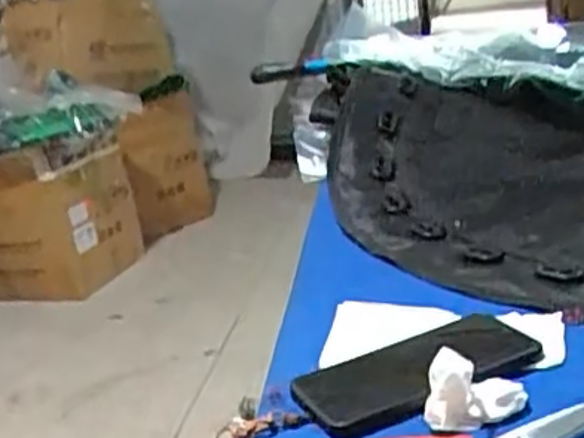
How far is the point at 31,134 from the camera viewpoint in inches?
105.37

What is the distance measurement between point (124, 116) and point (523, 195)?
2.170 meters

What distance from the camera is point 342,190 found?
94.8cm

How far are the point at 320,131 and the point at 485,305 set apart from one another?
489mm

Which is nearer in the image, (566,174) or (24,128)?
(566,174)

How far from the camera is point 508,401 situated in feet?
1.747

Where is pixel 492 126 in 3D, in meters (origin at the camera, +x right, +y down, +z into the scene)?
(0.243, -0.112, 1.041)

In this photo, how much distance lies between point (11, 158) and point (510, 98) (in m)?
1.944

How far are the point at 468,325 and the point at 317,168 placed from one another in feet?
1.641

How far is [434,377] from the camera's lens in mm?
535

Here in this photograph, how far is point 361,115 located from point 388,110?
0.033 metres

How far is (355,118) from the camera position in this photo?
105.1cm

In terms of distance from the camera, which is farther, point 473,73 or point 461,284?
point 473,73

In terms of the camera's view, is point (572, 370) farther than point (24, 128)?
No

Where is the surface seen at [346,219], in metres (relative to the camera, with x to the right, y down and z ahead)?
(0.059, 0.000, 0.921)

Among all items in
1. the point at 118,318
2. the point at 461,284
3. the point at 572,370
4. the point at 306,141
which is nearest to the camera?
the point at 572,370

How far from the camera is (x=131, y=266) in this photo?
294.4 cm

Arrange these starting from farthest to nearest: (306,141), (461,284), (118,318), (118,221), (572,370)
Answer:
(118,221)
(118,318)
(306,141)
(461,284)
(572,370)

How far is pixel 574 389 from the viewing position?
54.4cm

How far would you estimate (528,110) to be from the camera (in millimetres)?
1057

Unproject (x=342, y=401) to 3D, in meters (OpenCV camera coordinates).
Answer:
(0.033, 0.120, 0.568)

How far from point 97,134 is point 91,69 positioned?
21.3cm

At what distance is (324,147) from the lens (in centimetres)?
112.1
